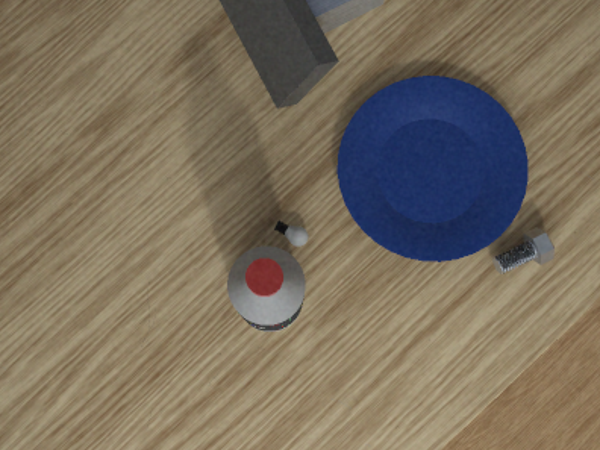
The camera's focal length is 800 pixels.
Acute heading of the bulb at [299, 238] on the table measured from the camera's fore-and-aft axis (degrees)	66°
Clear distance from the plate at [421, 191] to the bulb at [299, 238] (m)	0.047 metres
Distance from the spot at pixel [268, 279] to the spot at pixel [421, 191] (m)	0.266 metres
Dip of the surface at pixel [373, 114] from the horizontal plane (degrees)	15°
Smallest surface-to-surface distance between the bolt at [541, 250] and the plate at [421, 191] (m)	0.012 metres
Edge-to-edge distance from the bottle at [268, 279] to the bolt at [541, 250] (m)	0.195 metres
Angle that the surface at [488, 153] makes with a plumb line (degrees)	69°
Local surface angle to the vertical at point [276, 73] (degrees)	35°
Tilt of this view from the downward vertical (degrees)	11°
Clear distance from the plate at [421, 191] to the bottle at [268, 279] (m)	0.082 metres
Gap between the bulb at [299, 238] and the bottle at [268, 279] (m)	0.026 metres
